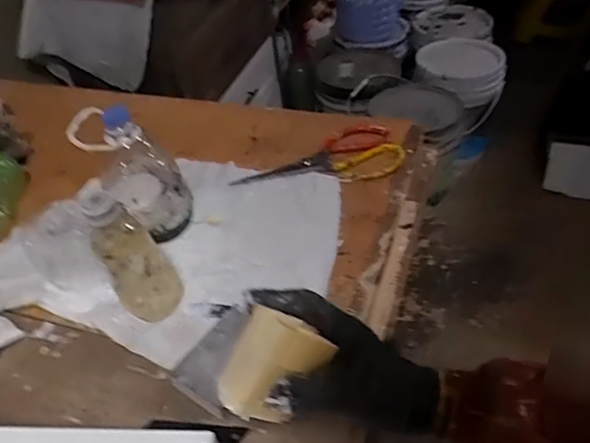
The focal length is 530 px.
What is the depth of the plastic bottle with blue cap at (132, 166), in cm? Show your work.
Edges: (80, 110), (187, 227)
Real size across the line of sight ≈ 19.4 cm
Size in the image = √((187 − 80)² + (227 − 110)²) = 159 px
Depth = focal length × real size ÷ size in the image = 530 × 19.4 ÷ 159 = 64.7 cm
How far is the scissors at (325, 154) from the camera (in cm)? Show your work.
Edges: (230, 182), (401, 164)
Real size across the line of sight ≈ 24.3 cm
Size in the image = √((401 − 230)² + (182 − 164)²) = 172 px
Depth = focal length × real size ÷ size in the image = 530 × 24.3 ÷ 172 = 74.9 cm
